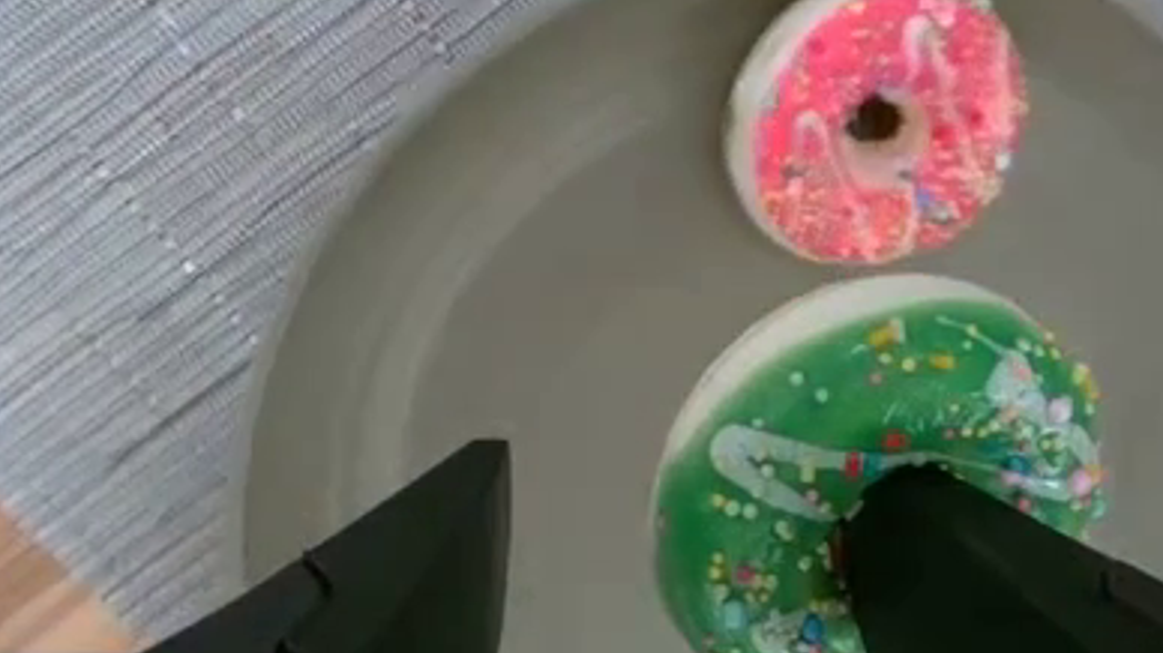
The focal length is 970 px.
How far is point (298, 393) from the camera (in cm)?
16.9
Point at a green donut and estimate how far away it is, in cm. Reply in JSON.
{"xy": [978, 414], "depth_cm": 9.7}
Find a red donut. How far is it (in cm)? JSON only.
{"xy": [882, 118], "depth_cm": 15.7}
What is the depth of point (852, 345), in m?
0.097
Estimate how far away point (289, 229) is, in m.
0.165
